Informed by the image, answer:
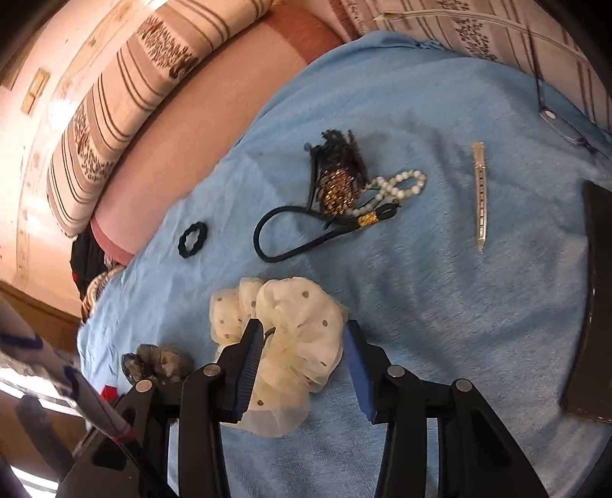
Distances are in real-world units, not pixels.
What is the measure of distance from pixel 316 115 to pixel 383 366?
0.29m

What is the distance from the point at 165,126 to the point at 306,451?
544 mm

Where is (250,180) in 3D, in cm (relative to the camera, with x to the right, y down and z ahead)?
(-6.6, -10.8, 28.4)

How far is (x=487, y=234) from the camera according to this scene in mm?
115

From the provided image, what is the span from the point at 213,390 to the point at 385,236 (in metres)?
0.14

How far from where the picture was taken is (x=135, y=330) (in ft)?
1.11

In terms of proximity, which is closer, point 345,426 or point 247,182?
point 345,426

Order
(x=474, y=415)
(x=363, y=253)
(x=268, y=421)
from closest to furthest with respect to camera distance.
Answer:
(x=474, y=415) → (x=268, y=421) → (x=363, y=253)

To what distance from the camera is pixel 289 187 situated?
231 millimetres

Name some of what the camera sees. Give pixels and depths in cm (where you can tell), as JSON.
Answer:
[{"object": "slim hair clip", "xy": [479, 195], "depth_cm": 12.4}, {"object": "small black hair tie", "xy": [194, 239]}, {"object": "cream dotted scrunchie", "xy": [294, 326], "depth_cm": 12.6}]

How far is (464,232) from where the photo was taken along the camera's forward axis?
0.12 meters

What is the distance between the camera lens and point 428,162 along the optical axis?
0.476ft

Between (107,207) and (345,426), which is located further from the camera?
(107,207)

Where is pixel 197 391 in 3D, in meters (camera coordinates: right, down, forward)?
(-0.034, 0.042, 0.064)

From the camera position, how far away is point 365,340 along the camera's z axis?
9.6cm

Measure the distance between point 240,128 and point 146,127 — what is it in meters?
0.20

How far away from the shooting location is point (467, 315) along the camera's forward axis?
0.355ft

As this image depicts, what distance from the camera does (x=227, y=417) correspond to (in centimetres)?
6.2
